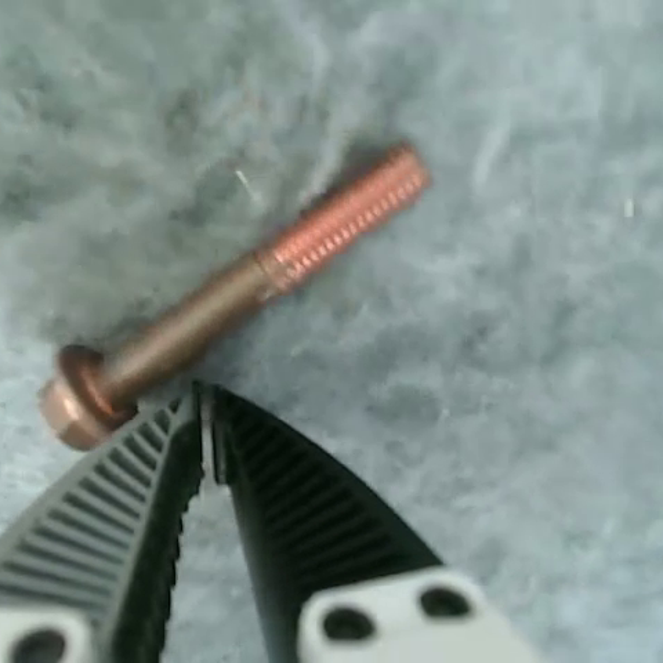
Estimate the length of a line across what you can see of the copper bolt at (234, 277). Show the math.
Real size ≈ 7.4 cm
Endpoints: (49, 420), (407, 145)
Size in pixels = √((407 − 49)² + (420 − 145)²) = 451 px
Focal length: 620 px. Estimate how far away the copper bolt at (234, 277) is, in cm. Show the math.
Depth = focal length × real size ÷ size in pixels = 620 × 7.4 ÷ 451 = 10.2 cm
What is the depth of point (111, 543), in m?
0.088
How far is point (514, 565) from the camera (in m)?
0.137
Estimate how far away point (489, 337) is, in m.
0.110
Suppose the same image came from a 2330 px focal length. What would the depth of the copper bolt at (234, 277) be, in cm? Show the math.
Depth = focal length × real size ÷ size in pixels = 2330 × 7.4 ÷ 451 = 38.2 cm
